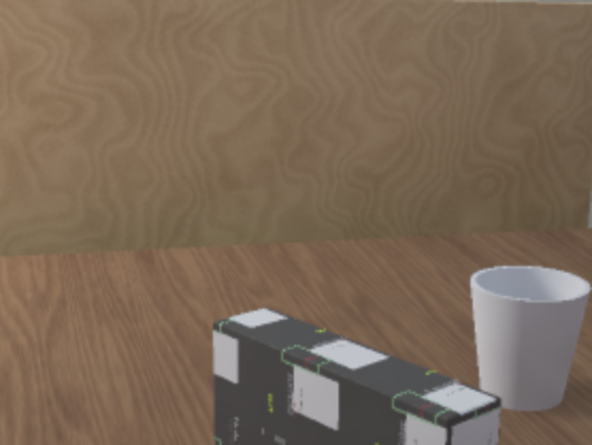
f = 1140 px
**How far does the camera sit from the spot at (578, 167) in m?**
1.240

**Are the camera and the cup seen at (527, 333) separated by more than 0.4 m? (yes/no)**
Yes.

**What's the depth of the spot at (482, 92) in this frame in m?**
1.192

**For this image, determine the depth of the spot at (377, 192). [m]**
1.191

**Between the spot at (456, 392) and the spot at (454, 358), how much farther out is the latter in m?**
0.293

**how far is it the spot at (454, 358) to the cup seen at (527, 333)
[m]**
0.118

